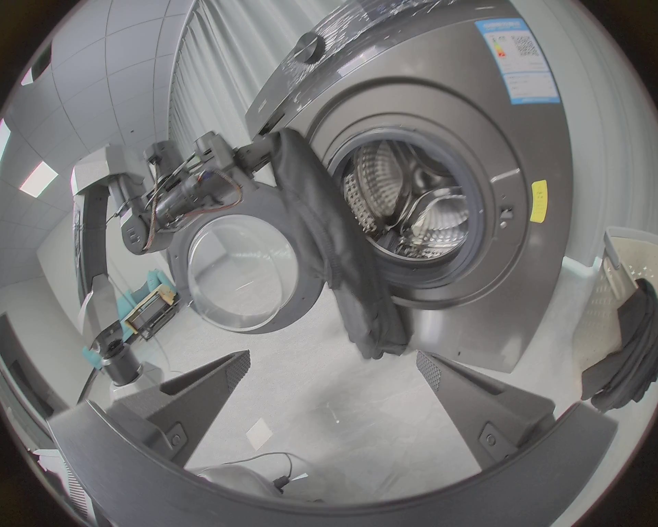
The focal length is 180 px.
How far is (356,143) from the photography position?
270 millimetres

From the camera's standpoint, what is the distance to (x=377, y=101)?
20.6 centimetres

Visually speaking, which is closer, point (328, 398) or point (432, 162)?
point (432, 162)

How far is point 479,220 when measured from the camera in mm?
215

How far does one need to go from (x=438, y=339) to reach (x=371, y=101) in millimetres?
555

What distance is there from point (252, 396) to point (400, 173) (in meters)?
1.032

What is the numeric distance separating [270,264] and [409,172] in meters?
0.503

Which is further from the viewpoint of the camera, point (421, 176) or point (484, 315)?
point (421, 176)

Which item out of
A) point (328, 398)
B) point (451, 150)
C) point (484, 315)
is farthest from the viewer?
point (328, 398)

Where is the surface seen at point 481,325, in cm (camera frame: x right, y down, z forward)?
(33.0, 13.6, 30.2)

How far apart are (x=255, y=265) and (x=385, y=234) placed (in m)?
0.480

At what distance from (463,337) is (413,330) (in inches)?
5.81

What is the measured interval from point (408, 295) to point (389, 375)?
1.003 feet

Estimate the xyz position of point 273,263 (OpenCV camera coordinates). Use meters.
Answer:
(-0.150, 0.001, 0.465)

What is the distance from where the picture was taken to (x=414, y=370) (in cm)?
48.6

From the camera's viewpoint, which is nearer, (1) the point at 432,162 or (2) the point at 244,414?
(1) the point at 432,162

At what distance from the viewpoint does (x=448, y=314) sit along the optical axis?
352mm

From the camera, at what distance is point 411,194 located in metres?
0.542

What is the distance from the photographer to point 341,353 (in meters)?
0.665

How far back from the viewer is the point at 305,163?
0.642 ft

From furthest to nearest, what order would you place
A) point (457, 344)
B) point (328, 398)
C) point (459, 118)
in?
point (328, 398), point (457, 344), point (459, 118)

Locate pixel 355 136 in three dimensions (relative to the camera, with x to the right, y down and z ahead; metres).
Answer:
(0.044, -0.216, 0.264)

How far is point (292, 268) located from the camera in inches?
18.80
